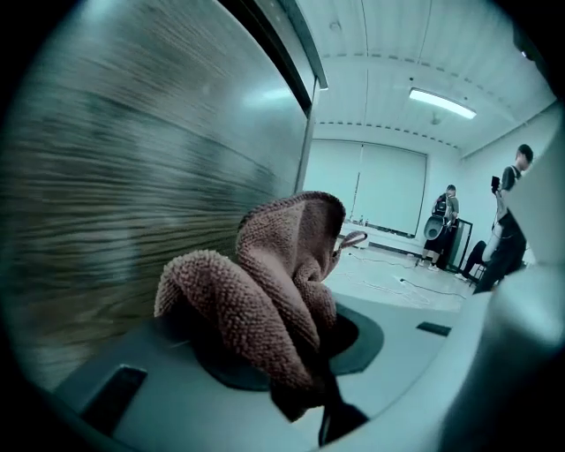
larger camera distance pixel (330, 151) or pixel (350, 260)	pixel (330, 151)
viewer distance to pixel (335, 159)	9.7 feet
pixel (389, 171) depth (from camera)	8.0 feet
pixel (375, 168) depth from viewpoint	8.5 feet
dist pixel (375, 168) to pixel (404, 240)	5.8 feet
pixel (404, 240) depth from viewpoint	7.7 feet
